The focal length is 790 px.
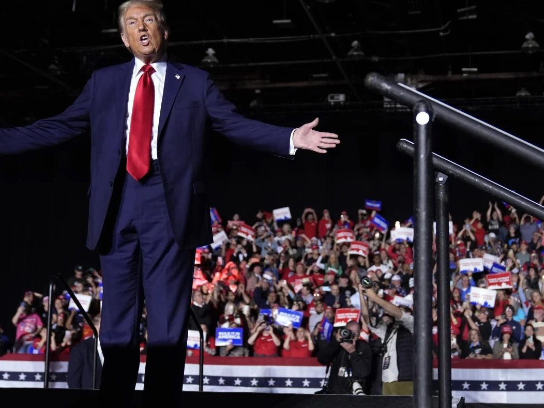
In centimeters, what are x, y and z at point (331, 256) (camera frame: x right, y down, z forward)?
(90, 79, 1192)

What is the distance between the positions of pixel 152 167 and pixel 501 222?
11393mm

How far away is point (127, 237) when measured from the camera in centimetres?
251

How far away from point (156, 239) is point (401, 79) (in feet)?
37.7

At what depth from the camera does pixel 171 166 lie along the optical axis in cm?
250

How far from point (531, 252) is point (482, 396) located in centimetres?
406

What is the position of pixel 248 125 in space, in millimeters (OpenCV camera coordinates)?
(-74, -248, 2516)

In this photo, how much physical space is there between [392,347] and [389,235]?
7.23 m

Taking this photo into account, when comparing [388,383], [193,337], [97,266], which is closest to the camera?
[388,383]

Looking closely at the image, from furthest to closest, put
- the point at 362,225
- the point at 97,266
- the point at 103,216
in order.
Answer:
the point at 97,266, the point at 362,225, the point at 103,216

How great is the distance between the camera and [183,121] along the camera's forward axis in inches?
101

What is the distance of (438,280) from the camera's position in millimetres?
2248

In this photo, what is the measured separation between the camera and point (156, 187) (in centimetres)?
250

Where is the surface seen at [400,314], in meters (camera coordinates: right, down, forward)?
(1.24, 1.07, 7.61)

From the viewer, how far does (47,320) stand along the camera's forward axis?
641 centimetres

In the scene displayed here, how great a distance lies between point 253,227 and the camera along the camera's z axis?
14794 mm

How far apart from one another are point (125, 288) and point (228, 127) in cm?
61

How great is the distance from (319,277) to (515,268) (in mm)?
2817

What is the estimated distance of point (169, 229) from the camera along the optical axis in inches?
97.6

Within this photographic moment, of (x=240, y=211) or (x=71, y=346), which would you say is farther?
(x=240, y=211)

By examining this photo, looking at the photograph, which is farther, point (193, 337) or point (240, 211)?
point (240, 211)

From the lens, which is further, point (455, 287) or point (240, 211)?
point (240, 211)

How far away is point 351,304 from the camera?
1017cm
